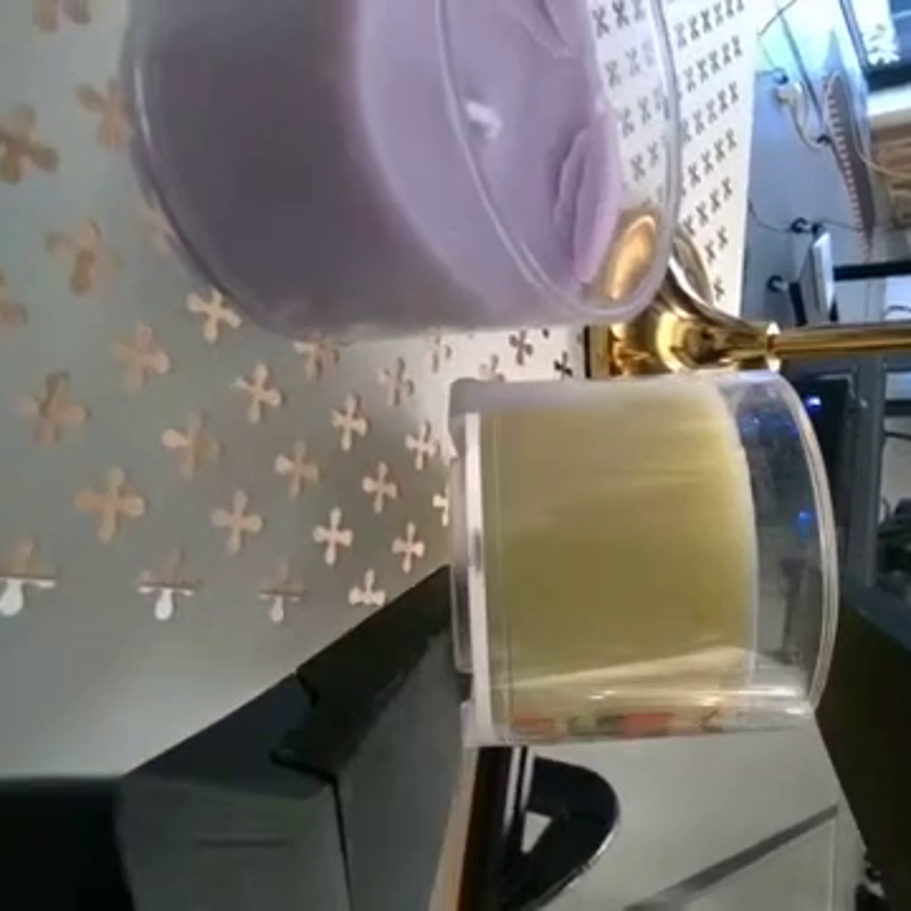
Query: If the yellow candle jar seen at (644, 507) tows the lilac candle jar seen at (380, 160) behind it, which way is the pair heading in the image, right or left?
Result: right
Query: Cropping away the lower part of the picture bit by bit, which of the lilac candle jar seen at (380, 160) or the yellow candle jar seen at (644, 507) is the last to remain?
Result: the lilac candle jar
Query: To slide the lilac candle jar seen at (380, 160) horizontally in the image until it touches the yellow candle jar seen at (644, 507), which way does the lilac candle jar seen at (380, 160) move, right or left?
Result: right
